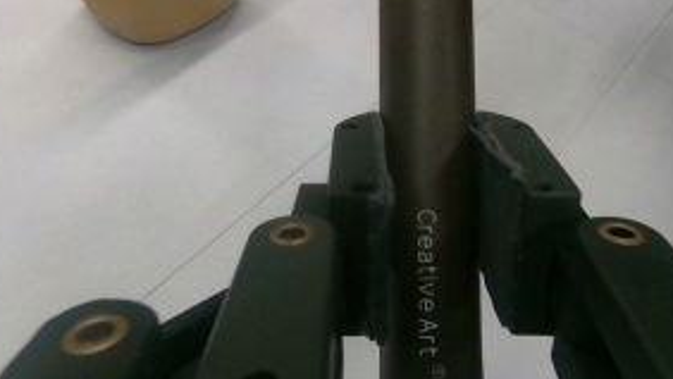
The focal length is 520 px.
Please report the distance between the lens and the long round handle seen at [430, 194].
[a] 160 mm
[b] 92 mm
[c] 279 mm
b
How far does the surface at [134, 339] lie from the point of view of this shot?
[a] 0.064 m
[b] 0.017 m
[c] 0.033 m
a
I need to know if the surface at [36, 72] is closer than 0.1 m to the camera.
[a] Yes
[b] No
b
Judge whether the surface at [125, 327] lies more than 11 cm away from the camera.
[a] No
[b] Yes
a
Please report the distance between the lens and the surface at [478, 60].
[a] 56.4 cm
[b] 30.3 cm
b
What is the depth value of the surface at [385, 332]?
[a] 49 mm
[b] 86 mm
b
